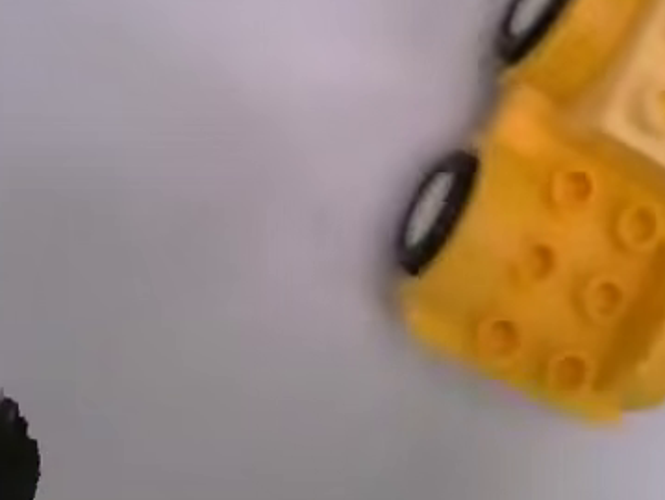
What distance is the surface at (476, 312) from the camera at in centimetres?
~13.4 centimetres
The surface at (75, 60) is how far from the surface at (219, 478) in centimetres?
~8.8 centimetres
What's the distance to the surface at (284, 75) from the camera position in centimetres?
~14.6 centimetres
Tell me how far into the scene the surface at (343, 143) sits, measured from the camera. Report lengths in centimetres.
~15.0 centimetres
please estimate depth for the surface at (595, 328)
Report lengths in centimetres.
~13.8 centimetres
